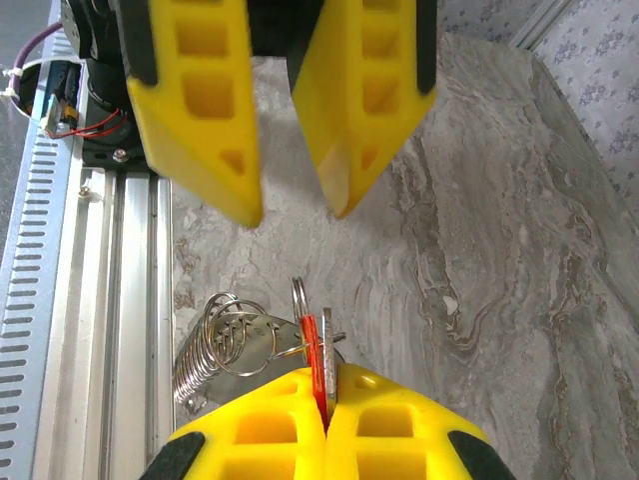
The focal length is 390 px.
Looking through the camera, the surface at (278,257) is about 39.5 cm away.
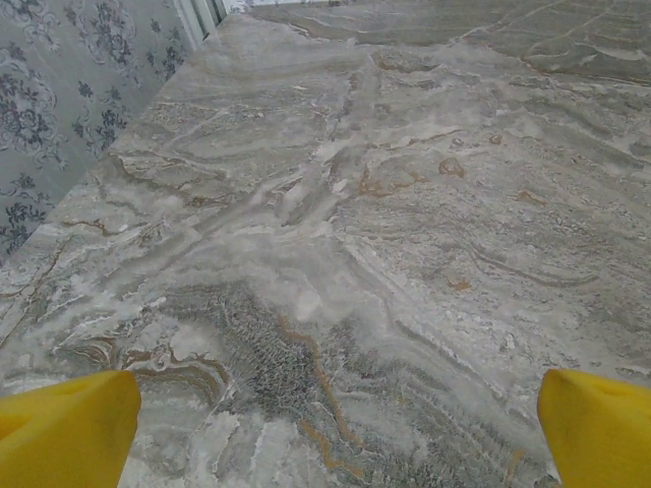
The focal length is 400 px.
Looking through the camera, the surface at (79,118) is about 32.4 cm away.
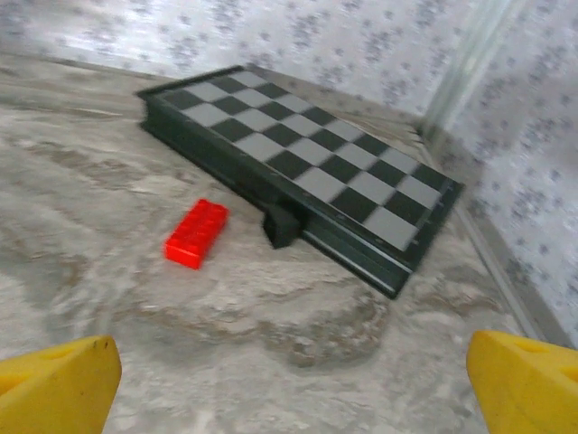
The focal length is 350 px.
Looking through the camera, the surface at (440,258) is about 37.2 cm away.
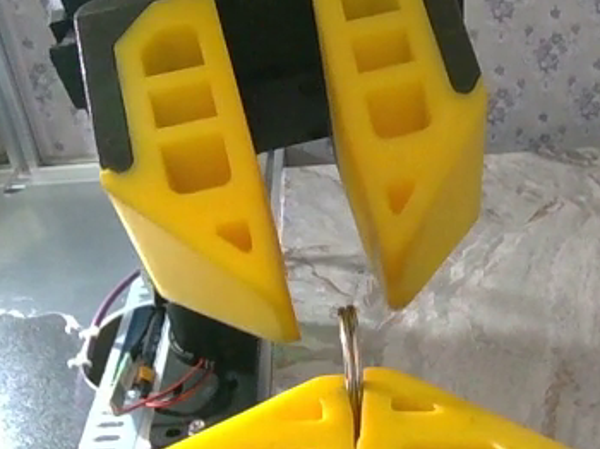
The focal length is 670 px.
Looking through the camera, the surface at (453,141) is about 11.0 cm away.
